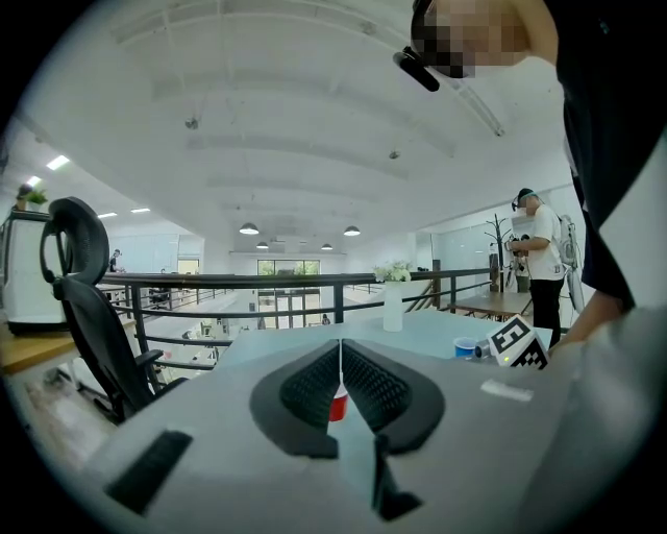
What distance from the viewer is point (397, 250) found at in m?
4.891

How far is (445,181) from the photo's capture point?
10.065 feet

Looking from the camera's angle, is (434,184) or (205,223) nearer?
(434,184)

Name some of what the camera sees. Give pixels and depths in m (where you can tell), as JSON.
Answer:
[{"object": "blue cup", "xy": [465, 347], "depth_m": 0.338}, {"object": "person", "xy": [542, 261]}, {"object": "black office chair", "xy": [82, 301]}, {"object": "dark railing", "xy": [314, 280], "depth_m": 0.980}]

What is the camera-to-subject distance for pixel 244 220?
17.902ft

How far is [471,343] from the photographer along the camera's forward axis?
33.8 cm

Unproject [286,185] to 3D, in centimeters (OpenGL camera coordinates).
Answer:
(-151.5, 227.4, -415.2)

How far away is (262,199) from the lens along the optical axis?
460.4 cm

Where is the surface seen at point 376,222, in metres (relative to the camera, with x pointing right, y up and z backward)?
(1.399, 1.514, -5.601)

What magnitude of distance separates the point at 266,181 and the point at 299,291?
512.5 centimetres

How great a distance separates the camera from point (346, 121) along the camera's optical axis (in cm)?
227.2

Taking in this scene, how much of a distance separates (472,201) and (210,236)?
7.110 metres

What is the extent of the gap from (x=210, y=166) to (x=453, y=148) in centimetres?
567.3

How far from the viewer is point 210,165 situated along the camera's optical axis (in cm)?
279.8

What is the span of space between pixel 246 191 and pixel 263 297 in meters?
4.930

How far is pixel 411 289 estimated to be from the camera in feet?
10.305

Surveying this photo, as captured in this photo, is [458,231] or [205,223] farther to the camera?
[458,231]

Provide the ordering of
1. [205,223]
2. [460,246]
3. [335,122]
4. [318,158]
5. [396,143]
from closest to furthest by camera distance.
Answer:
[335,122] < [396,143] < [318,158] < [205,223] < [460,246]
